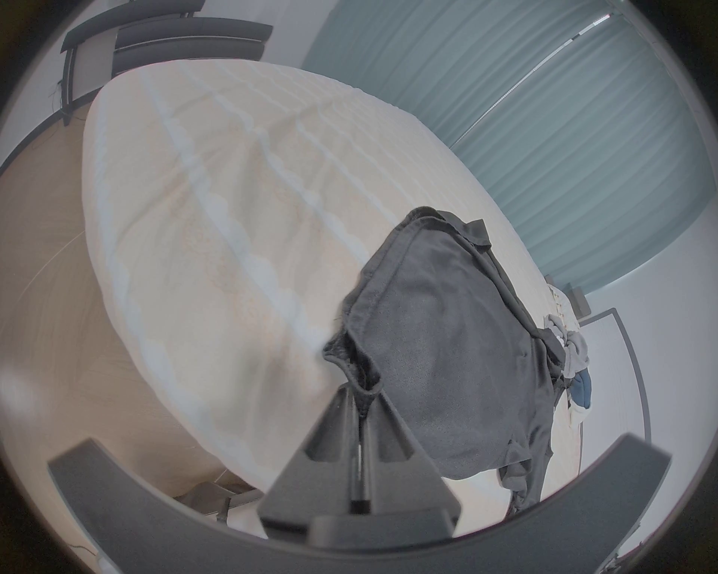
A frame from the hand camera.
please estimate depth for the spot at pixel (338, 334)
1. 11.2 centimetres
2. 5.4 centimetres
1
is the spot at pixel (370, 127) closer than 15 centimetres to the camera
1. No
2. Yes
1
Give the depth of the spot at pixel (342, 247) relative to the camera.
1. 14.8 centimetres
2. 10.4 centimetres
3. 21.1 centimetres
1
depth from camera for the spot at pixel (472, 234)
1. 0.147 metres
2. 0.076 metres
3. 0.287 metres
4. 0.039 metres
3
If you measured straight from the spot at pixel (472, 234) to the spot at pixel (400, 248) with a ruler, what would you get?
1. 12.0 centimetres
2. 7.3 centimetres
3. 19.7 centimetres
3
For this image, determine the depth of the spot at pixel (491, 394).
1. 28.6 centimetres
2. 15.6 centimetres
2
